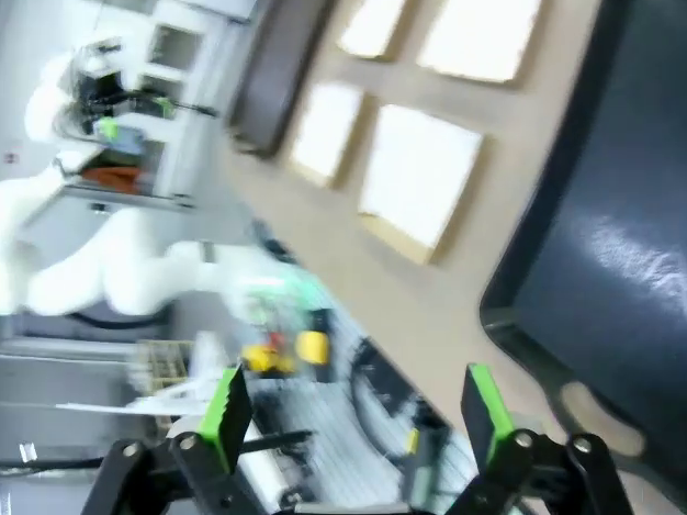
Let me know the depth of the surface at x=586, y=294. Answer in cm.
~27.0 cm
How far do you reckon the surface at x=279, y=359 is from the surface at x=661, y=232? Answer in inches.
~32.1 in
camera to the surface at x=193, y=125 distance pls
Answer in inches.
~152.4 in
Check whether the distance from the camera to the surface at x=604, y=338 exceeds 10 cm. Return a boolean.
true
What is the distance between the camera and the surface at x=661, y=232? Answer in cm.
~22.5 cm
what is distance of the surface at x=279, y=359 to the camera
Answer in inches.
~35.3 in
